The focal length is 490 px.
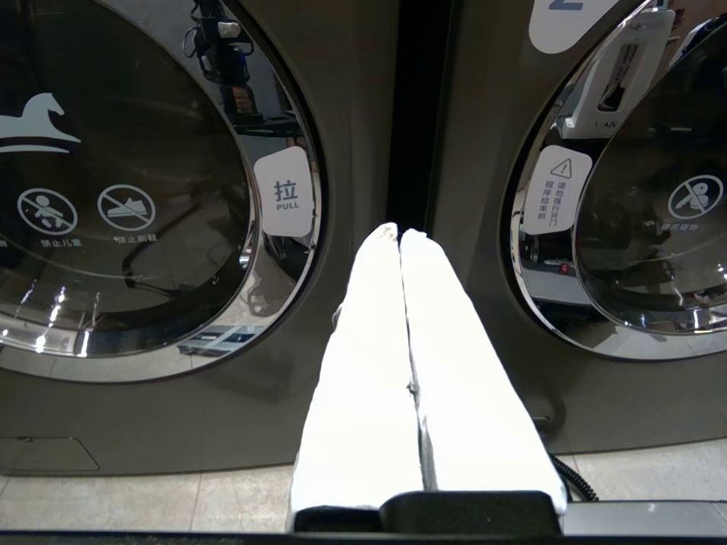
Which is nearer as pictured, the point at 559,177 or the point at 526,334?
the point at 559,177

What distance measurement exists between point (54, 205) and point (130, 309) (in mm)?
152

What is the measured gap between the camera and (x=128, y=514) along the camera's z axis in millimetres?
805

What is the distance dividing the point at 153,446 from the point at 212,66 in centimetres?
62.6

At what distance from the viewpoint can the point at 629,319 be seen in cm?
63.4

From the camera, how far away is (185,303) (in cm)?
58.7

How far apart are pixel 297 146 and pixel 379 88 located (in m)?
0.09

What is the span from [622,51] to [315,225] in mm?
314

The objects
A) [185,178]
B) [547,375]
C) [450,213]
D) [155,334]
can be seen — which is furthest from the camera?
[547,375]

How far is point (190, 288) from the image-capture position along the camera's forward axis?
22.58 inches

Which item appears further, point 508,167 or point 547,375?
point 547,375

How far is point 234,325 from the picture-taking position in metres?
0.60

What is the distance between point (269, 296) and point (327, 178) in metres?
0.17

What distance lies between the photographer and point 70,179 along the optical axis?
468 millimetres

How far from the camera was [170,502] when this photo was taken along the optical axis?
0.82 metres

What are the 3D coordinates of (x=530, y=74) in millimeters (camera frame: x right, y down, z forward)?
(141, -167, 423)

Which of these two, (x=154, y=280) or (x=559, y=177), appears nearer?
(x=559, y=177)

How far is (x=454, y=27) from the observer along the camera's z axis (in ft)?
1.39

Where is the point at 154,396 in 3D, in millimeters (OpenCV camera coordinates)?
(-294, 174, 691)

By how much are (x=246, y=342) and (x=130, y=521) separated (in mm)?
433

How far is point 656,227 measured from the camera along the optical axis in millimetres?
555

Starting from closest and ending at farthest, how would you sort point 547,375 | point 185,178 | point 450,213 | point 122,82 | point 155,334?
point 122,82 → point 185,178 → point 450,213 → point 155,334 → point 547,375

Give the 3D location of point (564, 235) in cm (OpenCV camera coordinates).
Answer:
(21.4, -4.0, 53.3)
